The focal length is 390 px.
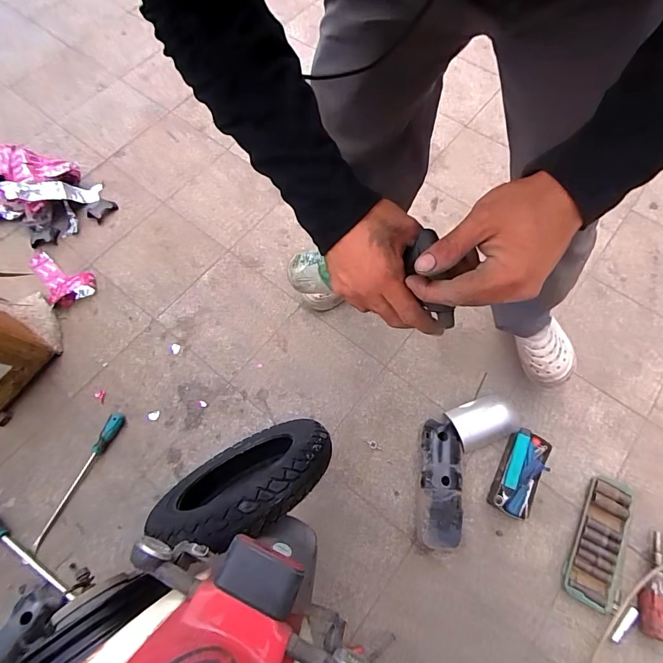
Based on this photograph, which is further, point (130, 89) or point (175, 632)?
point (130, 89)

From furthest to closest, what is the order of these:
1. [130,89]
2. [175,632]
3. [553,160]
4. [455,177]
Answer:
1. [130,89]
2. [455,177]
3. [175,632]
4. [553,160]

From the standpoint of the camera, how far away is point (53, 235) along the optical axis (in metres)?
1.22

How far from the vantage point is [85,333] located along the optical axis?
1091mm

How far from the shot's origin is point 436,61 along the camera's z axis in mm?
552

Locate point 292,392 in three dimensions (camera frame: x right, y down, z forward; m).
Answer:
(-0.103, 0.161, 1.025)

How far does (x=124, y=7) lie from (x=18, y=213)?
4.211 ft

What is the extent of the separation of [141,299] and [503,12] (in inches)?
41.41

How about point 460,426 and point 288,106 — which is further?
point 460,426

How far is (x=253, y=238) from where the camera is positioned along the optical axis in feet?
4.03

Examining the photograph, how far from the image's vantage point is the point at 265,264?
1188 millimetres

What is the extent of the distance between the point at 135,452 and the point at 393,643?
2.388ft

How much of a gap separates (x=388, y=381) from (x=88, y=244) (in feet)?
3.33

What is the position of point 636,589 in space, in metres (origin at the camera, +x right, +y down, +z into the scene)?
(0.651, 0.551, 0.830)

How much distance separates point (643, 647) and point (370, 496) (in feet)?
2.04

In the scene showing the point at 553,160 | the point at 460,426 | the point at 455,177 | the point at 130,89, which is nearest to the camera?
the point at 553,160

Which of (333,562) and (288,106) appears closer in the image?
(288,106)

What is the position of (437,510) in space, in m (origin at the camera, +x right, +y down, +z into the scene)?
(0.236, 0.398, 0.865)

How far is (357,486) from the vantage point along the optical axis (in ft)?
3.09

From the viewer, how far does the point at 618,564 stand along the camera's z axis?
856 mm

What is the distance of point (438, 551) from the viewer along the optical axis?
0.88 metres

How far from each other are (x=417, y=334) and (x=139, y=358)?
76.2 centimetres

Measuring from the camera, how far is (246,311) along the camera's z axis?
1.12 metres
